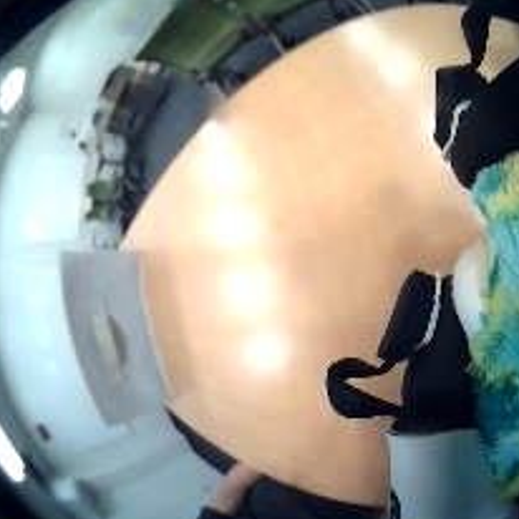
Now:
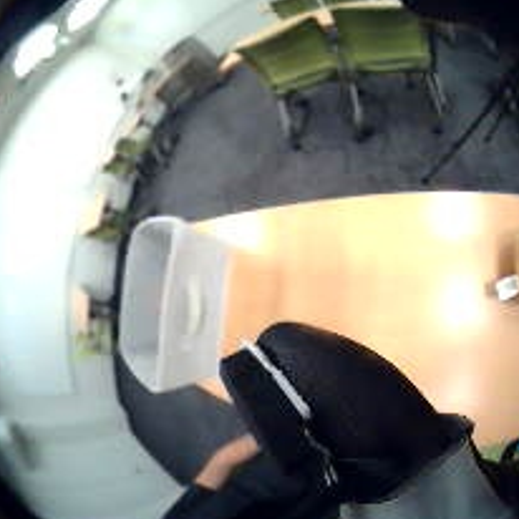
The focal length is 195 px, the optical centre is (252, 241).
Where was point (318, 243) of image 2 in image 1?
[187, 211]
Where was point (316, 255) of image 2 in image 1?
[189, 230]
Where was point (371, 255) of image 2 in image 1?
[248, 194]
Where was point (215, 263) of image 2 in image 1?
[116, 280]
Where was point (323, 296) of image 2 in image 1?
[211, 289]
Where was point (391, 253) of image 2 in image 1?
[280, 171]
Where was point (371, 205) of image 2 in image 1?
[231, 116]
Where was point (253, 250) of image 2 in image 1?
[148, 251]
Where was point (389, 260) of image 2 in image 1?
[280, 188]
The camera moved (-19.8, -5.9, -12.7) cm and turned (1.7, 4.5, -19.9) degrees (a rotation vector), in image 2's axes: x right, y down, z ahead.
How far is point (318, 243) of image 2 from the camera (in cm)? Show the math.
Match in image 1: (187, 211)
Lens distortion: small
Without the rotation = (187, 211) rotated by (-1.7, -4.5, 19.9) degrees = (184, 193)
Shift in x = 184 − 318 = -134 px
Pixels from centre = 184 − 252 = -68 px
Depth = (focal length × move right − pixels from centre × move ahead) ÷ shift = (195 × (-19.8) − (-68) × (-12.7)) ÷ (-134) = (-3861 − 863.6) ÷ (-134) = -4724.6 ÷ (-134) = 35.3 cm
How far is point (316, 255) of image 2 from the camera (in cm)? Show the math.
Match in image 1: (189, 230)
Lens distortion: small
Without the rotation = (189, 230) rotated by (-1.7, -4.5, 19.9) degrees = (179, 211)
Shift in x = 179 − 316 = -137 px
Pixels from centre = 179 − 252 = -73 px
Depth = (focal length × move right − pixels from centre × move ahead) ÷ shift = (195 × (-19.8) − (-73) × (-12.7)) ÷ (-137) = (-3861 − 927.1) ÷ (-137) = -4788.1 ÷ (-137) = 34.9 cm
